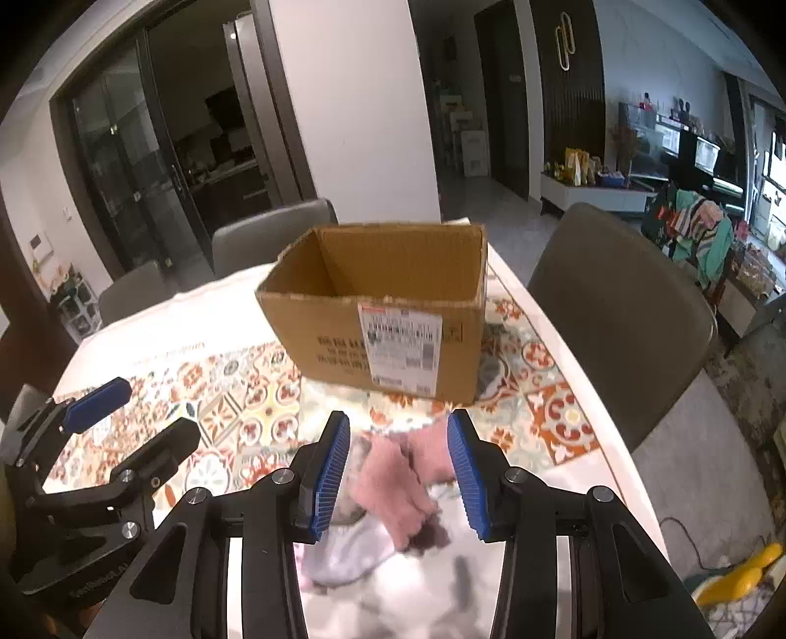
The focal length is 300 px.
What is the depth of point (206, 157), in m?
2.628
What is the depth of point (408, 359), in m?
0.293
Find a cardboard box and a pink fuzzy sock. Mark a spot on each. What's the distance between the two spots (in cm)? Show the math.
Cardboard box: at (378, 307), depth ≈ 24.9 cm
Pink fuzzy sock: at (386, 486), depth ≈ 23.5 cm
Gap in the image plane ≈ 15.1 cm
Depth gap = 24.9 - 23.5 = 1.4 cm
Distance = √(gap in the image plane² + depth gap²) = √(15.1² + 1.4²) = 15.2 cm
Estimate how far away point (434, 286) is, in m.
0.392
